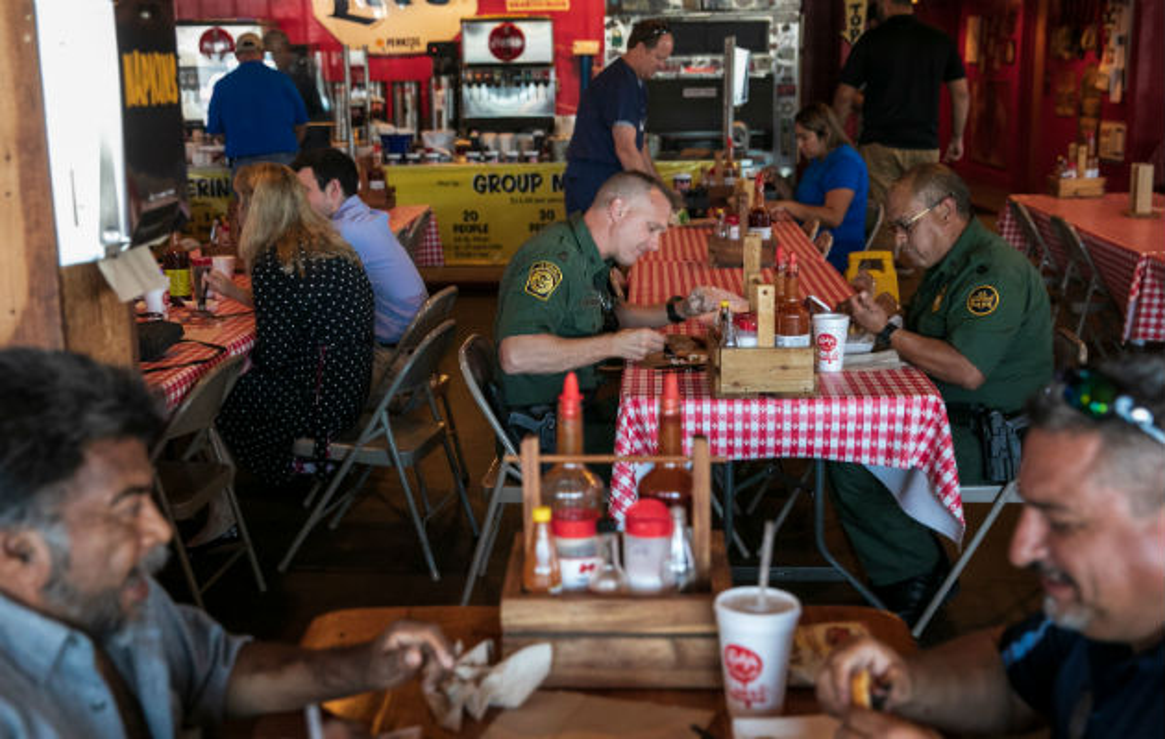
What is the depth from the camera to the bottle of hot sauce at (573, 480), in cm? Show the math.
Opposite edges: (573, 373), (573, 519)
Real size across the view ≈ 21.2 cm
Apparent size = 519 − 373 = 146 px
Focal length ≈ 1240 px
Depth = focal length × real size / apparent size = 1240 × 21.2 / 146 = 180.1 cm
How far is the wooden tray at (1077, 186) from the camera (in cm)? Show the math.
Opposite edges: (1050, 186), (1104, 186)
Real size across the view ≈ 32.5 cm
Apparent size = 1104 − 1050 = 54 px
Depth = focal length × real size / apparent size = 1240 × 32.5 / 54 = 746.3 cm
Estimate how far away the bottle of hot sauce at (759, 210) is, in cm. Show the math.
Opposite edges: (759, 173), (762, 241)
Real size across the view ≈ 30.2 cm
Apparent size = √((762 − 759)² + (241 − 173)²) = 68 px
Depth = focal length × real size / apparent size = 1240 × 30.2 / 68 = 550.7 cm
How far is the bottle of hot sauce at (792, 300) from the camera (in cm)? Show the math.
Opposite edges: (793, 253), (793, 348)
Real size across the view ≈ 22.8 cm
Apparent size = 348 − 253 = 95 px
Depth = focal length × real size / apparent size = 1240 × 22.8 / 95 = 297.6 cm
